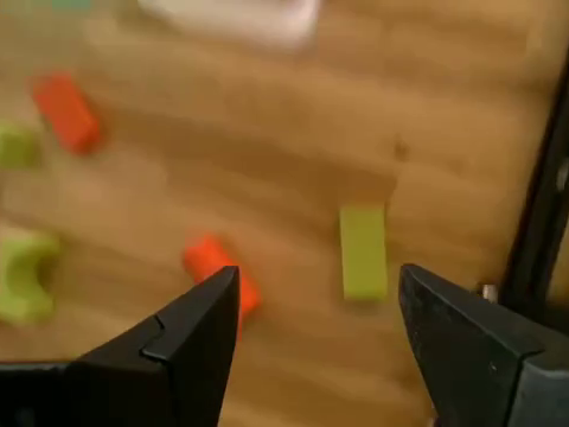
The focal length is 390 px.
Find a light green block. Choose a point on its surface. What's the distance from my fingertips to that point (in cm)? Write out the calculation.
Where the fingertips would meet: at (325, 281), depth: about 10.9 cm
Light green block: at (363, 218), depth: about 26.9 cm
Forward = object depth - fingertip depth = 26.9 - 10.9 = 16.0 cm
Right of the fingertips: about 4.2 cm
Down from the fingertips: about -1.6 cm
Distance = sqrt(forward^2 + right^2 + down^2) = sqrt(16.0^2 + 4.2^2 + (-1.6)^2) = 16.6 cm
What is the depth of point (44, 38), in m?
0.311
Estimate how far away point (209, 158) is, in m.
0.293
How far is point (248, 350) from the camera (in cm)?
28.9
